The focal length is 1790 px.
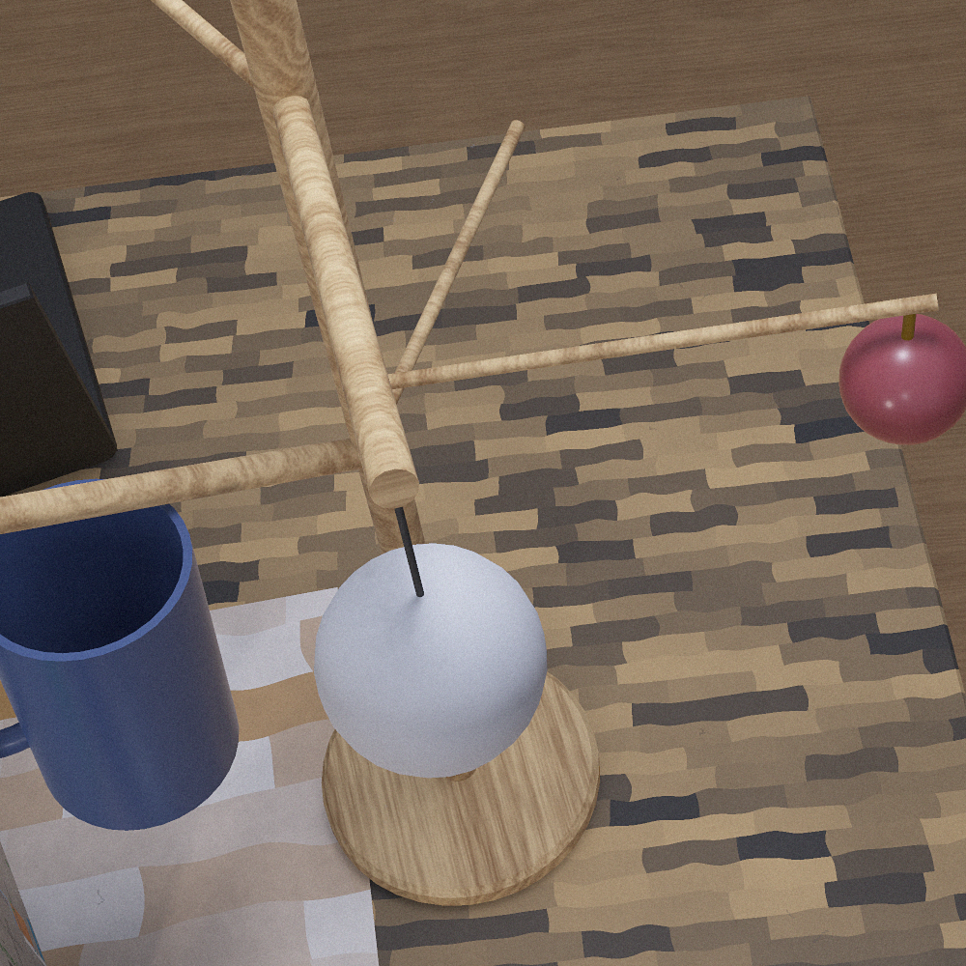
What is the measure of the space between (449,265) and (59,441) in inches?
13.48

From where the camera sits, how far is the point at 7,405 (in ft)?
2.815

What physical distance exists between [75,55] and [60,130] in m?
0.140

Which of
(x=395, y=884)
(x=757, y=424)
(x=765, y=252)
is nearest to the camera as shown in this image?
(x=395, y=884)

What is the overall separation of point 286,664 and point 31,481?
190 millimetres

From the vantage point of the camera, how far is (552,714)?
823 millimetres

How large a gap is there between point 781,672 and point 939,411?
11.67 inches

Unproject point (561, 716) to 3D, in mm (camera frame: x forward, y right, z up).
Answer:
(821, 36, -107)

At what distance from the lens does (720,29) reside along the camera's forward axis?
6.927ft

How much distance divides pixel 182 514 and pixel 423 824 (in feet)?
0.775

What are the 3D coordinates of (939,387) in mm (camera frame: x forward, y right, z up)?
(561, 143, 30)

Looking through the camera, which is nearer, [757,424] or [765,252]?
[757,424]

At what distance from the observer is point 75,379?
859 millimetres

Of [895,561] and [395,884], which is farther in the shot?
[895,561]

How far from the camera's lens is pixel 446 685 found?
0.408 metres

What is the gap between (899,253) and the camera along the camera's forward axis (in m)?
1.860

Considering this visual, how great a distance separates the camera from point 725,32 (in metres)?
2.107

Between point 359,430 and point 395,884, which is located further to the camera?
point 395,884

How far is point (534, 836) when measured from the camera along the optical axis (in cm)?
78.6

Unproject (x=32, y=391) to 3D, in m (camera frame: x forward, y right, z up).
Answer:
(0.854, -0.215, 0.044)

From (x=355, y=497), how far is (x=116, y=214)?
27.8 centimetres

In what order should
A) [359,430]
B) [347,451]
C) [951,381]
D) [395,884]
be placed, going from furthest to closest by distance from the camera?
1. [395,884]
2. [347,451]
3. [951,381]
4. [359,430]

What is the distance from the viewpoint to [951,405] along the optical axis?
1.855 feet
